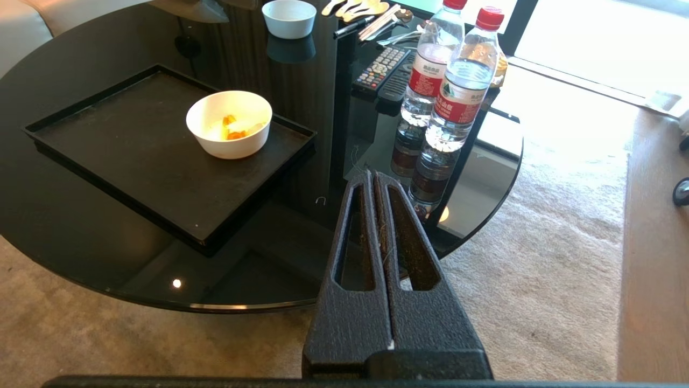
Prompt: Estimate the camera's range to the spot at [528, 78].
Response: approx. 1659 millimetres

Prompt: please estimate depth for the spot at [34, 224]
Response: approx. 418 millimetres

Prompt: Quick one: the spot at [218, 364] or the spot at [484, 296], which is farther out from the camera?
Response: the spot at [484, 296]

